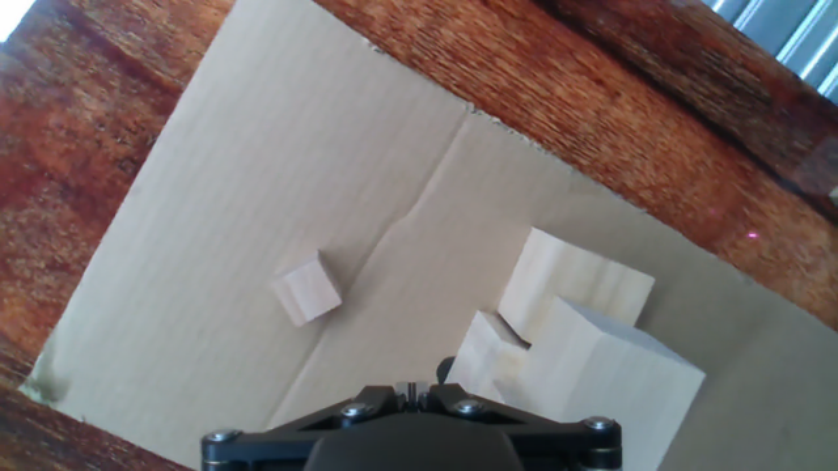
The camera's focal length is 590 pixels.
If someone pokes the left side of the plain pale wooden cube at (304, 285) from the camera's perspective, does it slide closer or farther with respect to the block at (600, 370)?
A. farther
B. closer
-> B
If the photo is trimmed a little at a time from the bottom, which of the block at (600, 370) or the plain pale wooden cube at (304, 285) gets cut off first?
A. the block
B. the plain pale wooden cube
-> A
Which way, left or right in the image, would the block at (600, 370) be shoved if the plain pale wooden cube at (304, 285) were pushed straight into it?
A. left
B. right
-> B
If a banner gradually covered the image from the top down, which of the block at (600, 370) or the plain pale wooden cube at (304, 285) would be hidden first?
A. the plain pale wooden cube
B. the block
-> A
